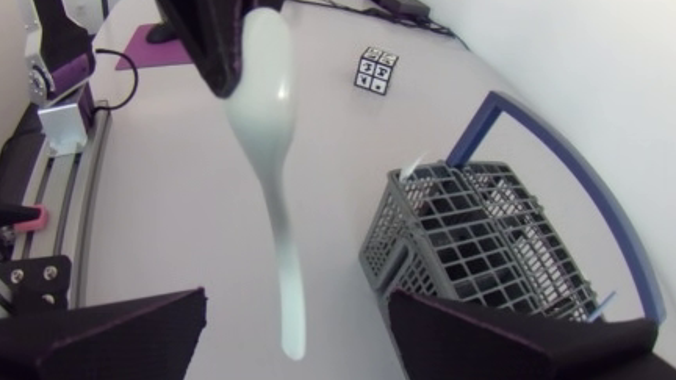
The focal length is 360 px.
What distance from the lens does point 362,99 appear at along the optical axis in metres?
0.603

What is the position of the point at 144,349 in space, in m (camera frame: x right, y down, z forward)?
(-0.042, 0.035, 0.065)

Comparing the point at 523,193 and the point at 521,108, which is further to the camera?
the point at 523,193

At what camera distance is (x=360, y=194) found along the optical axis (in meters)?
0.441

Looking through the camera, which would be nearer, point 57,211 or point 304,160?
point 57,211

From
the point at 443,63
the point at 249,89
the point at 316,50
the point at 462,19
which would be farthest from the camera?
the point at 462,19

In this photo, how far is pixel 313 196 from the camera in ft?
1.389

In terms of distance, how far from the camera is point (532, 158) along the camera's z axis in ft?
1.959

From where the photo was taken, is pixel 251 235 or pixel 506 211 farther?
pixel 251 235

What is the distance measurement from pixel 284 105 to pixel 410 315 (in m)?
0.063

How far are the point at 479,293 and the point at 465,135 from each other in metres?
0.136

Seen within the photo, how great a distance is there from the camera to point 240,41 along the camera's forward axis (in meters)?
0.078

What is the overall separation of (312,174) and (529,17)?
0.718m

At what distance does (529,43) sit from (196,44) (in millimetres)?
905

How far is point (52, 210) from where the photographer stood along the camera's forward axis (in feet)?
0.932

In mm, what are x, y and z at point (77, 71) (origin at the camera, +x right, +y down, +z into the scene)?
(-293, -142, 311)

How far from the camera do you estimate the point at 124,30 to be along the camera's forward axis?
685 millimetres

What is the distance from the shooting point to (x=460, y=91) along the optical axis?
2.352 feet

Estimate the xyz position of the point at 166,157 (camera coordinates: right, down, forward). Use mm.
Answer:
(-219, -44, 420)

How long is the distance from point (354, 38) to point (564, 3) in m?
0.525

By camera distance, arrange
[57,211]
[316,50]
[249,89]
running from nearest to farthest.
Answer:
[249,89] → [57,211] → [316,50]

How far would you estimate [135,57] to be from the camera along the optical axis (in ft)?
1.944

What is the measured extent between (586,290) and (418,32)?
88.5 cm
